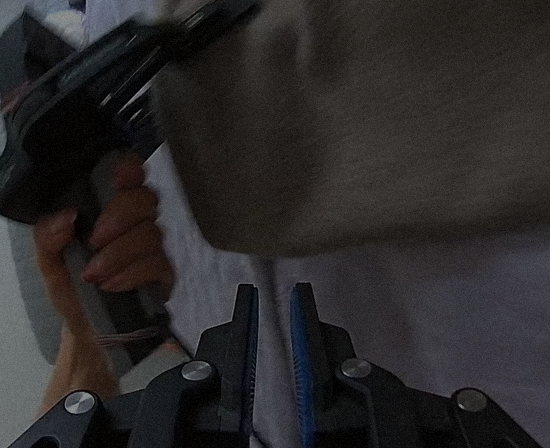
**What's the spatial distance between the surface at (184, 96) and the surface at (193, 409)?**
around 0.14m

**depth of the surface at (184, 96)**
around 0.17m

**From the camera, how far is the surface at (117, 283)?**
around 0.16m

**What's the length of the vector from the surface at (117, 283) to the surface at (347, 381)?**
around 0.12m

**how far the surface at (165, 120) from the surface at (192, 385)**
around 0.14m

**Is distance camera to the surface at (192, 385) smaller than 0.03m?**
no

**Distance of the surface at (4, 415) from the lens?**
around 1.03m

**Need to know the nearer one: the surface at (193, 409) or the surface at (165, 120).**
the surface at (193, 409)

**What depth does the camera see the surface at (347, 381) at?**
around 0.08m

